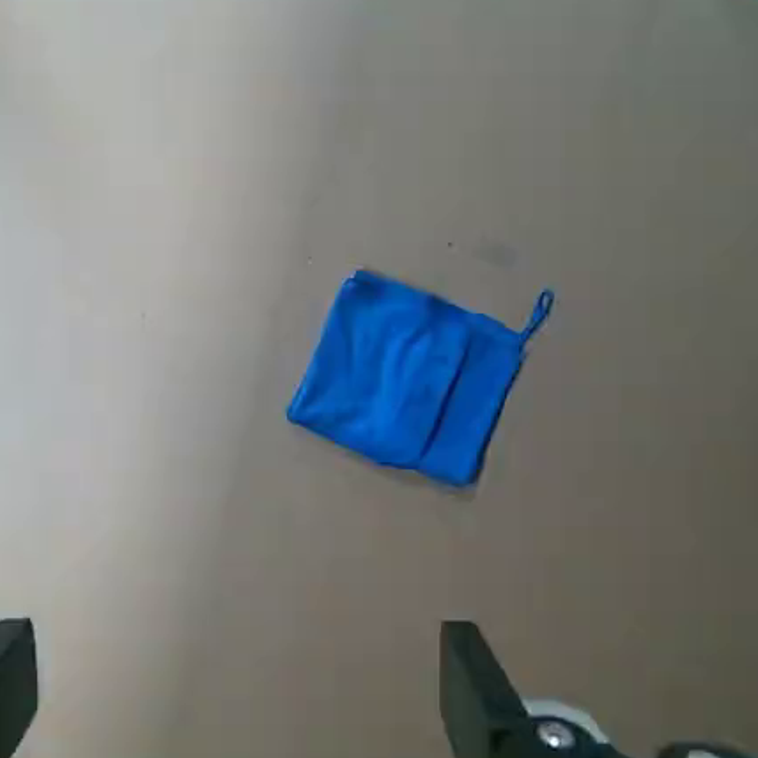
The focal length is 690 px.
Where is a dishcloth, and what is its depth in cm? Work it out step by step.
Pixel: (415, 379)
Endpoints: (327, 318), (505, 396)
Size in pixels = sqrt((505 - 327)^2 + (396 - 318)^2) = 194 px
Actual size ≈ 17.1 cm
Depth = focal length * actual size / size in pixels = 690 * 17.1 / 194 = 60.8 cm
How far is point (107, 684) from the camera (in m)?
0.64
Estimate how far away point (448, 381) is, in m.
0.59
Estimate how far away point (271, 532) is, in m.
0.62
